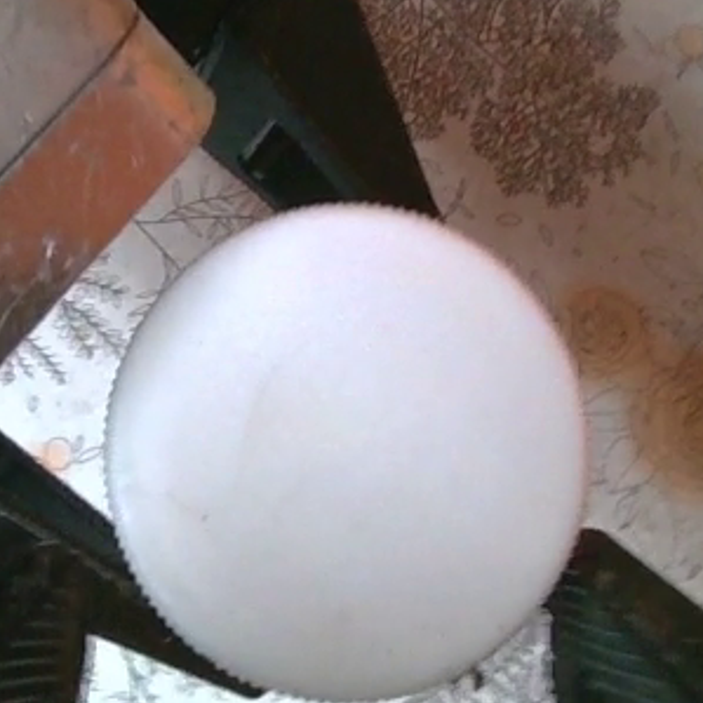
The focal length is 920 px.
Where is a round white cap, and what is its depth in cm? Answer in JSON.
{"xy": [346, 417], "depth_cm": 7.0}
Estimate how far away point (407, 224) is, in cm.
7.5
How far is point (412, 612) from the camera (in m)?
0.07
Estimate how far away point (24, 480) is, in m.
0.15
